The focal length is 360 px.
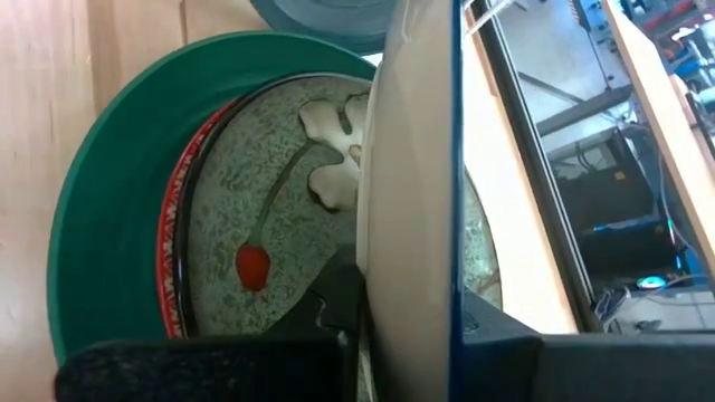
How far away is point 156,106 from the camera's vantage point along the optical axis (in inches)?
6.37

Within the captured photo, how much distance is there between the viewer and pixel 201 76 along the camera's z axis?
0.179 meters

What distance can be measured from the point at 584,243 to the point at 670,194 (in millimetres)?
515

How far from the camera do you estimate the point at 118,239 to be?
0.474 ft

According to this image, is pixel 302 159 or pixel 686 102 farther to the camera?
pixel 686 102

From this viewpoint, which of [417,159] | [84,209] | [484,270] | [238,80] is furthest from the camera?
[484,270]

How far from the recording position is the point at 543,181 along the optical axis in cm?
40.4

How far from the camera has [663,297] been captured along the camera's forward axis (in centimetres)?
243.7

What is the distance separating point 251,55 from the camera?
0.646 feet

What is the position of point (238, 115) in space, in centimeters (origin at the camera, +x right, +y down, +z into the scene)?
(-5.6, -4.0, 17.4)

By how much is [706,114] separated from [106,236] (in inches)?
102.01

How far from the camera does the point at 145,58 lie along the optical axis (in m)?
0.186

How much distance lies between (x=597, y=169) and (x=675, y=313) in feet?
4.358

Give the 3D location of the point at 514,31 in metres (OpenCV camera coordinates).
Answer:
(1.264, -1.316, 2.850)

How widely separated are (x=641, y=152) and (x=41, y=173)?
232.8 centimetres

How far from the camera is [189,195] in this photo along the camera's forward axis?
147 millimetres

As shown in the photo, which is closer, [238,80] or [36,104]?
[36,104]
